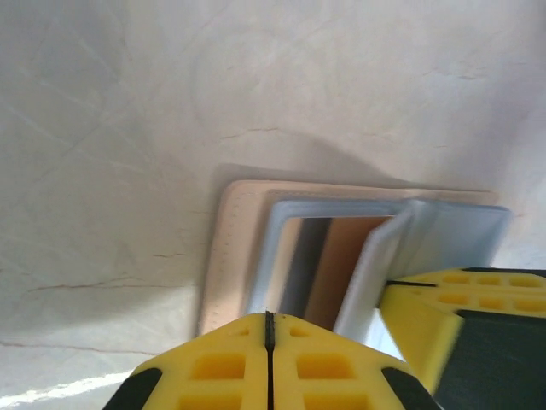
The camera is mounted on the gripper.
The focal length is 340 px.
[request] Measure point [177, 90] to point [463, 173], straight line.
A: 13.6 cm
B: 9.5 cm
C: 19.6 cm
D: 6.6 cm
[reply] A
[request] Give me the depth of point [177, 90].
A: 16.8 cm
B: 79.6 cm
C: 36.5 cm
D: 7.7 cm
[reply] D
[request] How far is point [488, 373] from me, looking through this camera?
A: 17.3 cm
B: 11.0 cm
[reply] B
